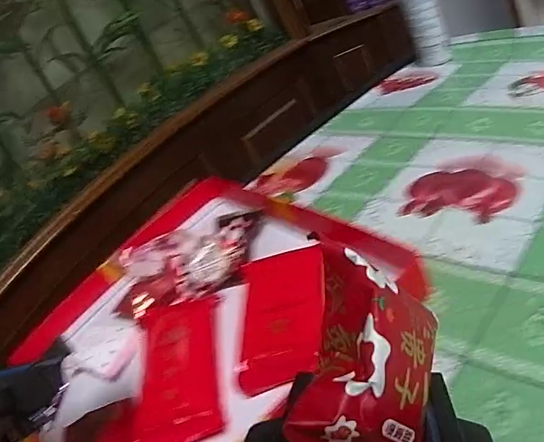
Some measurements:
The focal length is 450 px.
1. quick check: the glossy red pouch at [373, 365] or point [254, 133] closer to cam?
glossy red pouch at [373, 365]
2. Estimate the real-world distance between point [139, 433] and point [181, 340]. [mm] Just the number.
65
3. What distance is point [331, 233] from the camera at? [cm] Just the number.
29.2
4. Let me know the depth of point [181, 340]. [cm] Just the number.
26.9
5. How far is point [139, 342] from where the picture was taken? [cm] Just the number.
31.6
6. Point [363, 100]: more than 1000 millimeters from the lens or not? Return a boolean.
False
